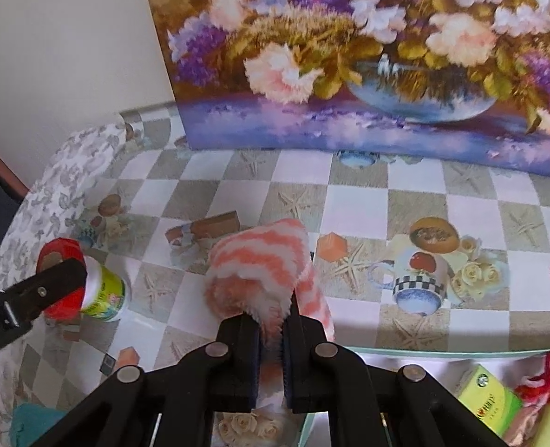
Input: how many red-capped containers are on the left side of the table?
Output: just one
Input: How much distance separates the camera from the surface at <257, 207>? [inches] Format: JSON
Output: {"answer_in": 12.6}
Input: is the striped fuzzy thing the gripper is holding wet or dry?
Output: Can't tell from the photo whether it's wet or dry.
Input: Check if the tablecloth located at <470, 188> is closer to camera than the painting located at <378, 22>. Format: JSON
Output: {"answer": false}
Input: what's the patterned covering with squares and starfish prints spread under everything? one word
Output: tablecloth
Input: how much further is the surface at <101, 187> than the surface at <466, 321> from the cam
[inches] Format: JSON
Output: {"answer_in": 8.6}
